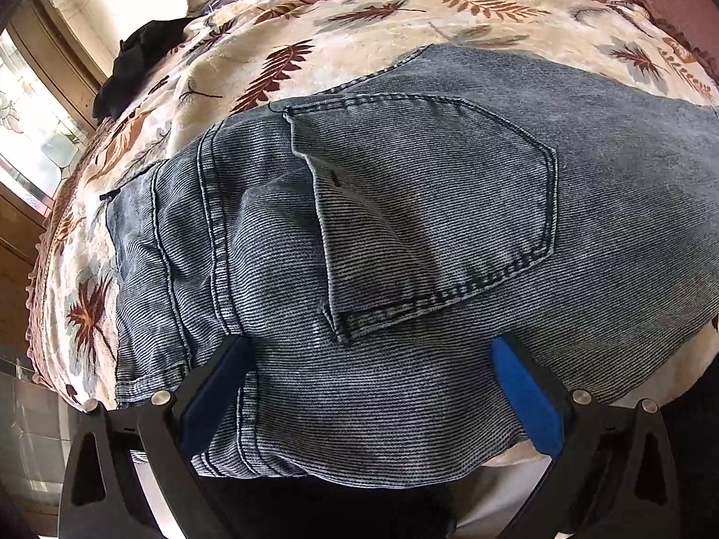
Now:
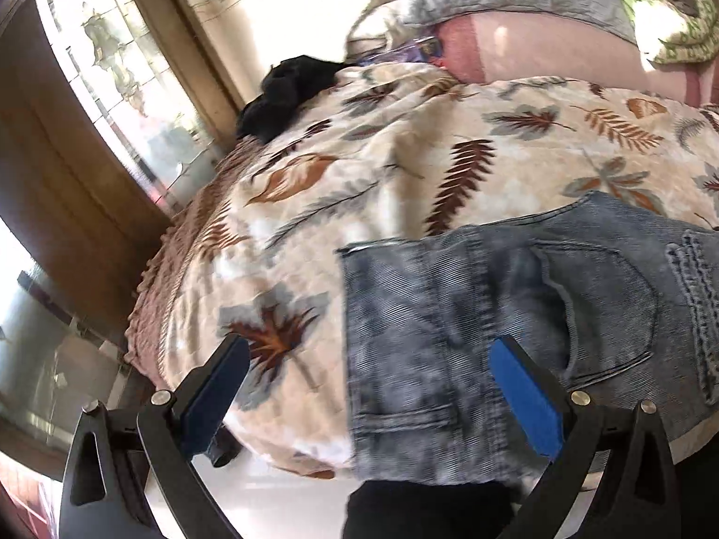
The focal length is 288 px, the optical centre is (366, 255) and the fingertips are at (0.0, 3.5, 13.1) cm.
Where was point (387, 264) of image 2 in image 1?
[130, 195]
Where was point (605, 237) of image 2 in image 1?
[441, 89]
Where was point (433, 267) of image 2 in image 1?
[158, 181]
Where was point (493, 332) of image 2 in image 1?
[226, 249]
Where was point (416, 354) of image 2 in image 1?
[145, 297]
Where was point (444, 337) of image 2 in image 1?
[168, 268]
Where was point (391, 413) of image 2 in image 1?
[137, 378]
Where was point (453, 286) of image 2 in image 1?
[175, 196]
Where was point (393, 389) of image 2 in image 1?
[137, 347]
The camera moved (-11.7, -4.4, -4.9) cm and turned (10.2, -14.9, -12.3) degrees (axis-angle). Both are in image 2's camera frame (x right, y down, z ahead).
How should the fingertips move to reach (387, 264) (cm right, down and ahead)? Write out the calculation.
Same point in image 1: (130, 195)
Lens distortion: too large to triangulate
Estimated depth ≈ 22.3 cm
Right of the camera = (x - centre x) · depth / focal length = (387 - 366) · 22.3 / 288 = 1.6 cm
Down from the camera = (y - centre y) · depth / focal length = (264 - 255) · 22.3 / 288 = 0.7 cm
From the fingertips = (right, down, depth) - fingertips = (1.6, 0.7, 22.3) - (0.0, 3.5, 13.1) = (1.6, -2.8, 9.2) cm
Between the fingers? no
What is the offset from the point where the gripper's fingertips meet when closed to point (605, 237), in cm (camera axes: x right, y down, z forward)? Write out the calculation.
Same point in image 1: (441, 89)
Lens distortion: too large to triangulate
Estimated depth ≈ 19.7 cm
Right of the camera ≈ 22.0 cm
Down from the camera ≈ -1.6 cm
From the fingertips = (right, down, depth) - fingertips = (22.0, -1.6, 19.7) - (0.0, 3.5, 13.1) = (22.0, -5.1, 6.6) cm
Between the fingers? no
